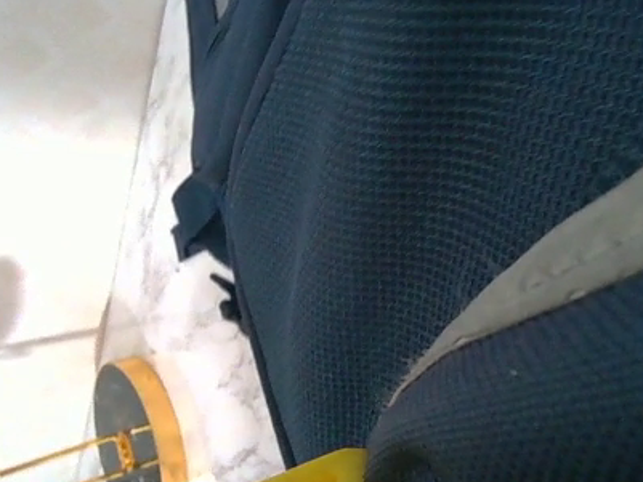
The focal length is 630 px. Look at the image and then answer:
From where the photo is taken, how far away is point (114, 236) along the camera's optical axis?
0.557 m

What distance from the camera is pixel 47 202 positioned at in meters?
0.499

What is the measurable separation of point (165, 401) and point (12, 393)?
7.73 inches

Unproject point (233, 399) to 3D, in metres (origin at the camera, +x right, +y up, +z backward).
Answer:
(-0.058, -0.106, -0.426)

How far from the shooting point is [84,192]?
51.3 centimetres

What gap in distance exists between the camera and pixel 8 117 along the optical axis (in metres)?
0.438

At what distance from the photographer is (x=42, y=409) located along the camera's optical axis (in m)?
0.654

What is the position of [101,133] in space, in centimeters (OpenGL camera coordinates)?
(-16.3, 8.0, -48.4)

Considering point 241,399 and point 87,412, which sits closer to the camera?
point 241,399

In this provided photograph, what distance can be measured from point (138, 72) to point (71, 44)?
0.171 feet

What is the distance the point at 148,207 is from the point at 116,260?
0.097 meters

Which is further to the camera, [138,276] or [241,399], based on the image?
[138,276]

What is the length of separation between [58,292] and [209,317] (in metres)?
0.196

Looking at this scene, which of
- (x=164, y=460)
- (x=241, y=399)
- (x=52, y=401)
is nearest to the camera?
(x=241, y=399)

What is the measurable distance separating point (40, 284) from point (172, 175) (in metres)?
0.177

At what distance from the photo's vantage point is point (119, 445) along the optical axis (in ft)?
1.804

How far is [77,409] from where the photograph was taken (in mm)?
683

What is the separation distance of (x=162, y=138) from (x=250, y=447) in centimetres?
22.6

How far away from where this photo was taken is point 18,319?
0.561 metres

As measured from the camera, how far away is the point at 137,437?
1.735 feet

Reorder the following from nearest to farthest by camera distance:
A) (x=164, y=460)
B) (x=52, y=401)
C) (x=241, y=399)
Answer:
(x=241, y=399)
(x=164, y=460)
(x=52, y=401)

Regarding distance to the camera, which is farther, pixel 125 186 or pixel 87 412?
pixel 87 412

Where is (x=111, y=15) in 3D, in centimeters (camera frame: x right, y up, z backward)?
(-13.8, 15.0, -42.9)
